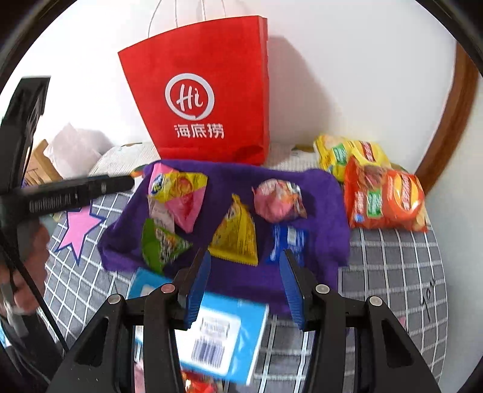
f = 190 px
Q: To get to the blue box at (217, 339), which way along the depth axis does the pink wrapped snack move, closer to the camera or farther from it?
A: Closer
Q: Considering only the image's vertical axis, to reach the yellow packet, which way does the blue box at (217, 339) need to move?
A: Up
Q: Moving the blue box at (217, 339) so it sits at the yellow packet: farther from the camera, or closer to the camera?
A: Farther
Q: Which is it in the photo: is the blue box at (217, 339) up or down from the pink wrapped snack?
A: Down
Q: Considering only width, is the pink wrapped snack narrow enough to pass between fingers opened to 15 cm? (Y/N)
A: Y
